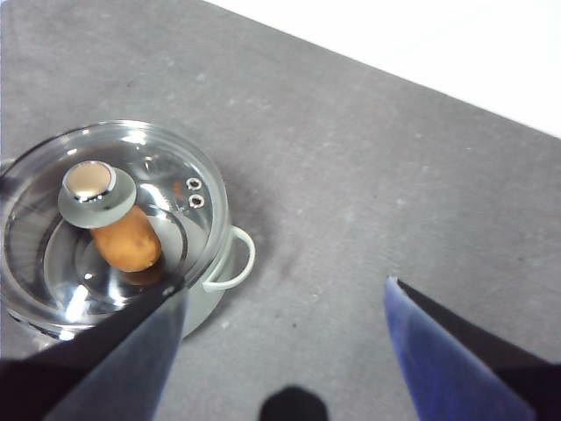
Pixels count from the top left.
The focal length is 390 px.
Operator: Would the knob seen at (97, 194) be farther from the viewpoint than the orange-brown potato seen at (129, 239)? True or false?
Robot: False
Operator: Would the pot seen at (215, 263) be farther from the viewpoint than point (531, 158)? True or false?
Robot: False
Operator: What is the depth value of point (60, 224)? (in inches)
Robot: 18.5 in
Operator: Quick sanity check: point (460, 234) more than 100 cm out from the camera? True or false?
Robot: False
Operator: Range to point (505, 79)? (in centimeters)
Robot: 66.9 cm
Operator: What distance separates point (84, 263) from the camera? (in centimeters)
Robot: 46.6 cm
